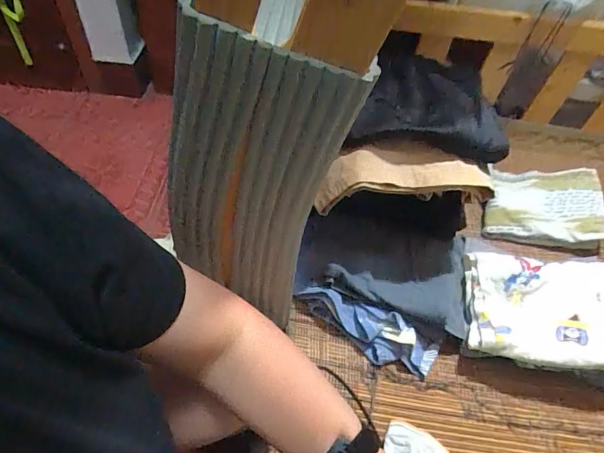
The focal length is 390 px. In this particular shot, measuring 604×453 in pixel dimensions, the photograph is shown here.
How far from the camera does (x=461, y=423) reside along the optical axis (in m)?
0.517

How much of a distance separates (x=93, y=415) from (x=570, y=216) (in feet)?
2.632

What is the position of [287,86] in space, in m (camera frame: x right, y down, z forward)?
(-0.010, -0.093, 0.267)

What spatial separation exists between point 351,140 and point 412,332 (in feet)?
0.914

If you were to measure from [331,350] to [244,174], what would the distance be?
0.955 feet

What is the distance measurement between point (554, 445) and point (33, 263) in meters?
0.628

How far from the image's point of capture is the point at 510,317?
577mm

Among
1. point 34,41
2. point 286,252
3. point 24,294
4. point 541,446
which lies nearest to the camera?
point 24,294

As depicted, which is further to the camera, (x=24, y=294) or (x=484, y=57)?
(x=484, y=57)

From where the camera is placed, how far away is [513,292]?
0.603 m

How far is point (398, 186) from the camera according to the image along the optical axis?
1.690 feet

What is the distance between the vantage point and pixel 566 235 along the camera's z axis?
711 mm

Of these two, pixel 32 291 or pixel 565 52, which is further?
pixel 565 52

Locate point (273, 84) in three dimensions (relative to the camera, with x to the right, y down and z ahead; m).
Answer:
(-0.019, -0.096, 0.272)

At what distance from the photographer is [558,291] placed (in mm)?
595

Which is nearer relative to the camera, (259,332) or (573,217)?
(259,332)

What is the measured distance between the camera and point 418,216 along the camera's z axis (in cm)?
64.3

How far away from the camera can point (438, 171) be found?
0.532 metres

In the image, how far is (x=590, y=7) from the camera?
2.232ft

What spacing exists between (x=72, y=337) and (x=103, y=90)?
1.462 metres

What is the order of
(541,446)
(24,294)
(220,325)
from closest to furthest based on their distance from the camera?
(24,294)
(220,325)
(541,446)

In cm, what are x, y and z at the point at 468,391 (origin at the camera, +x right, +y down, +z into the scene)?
(23.4, 23.2, 54.7)

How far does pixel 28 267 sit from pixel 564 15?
0.833 metres
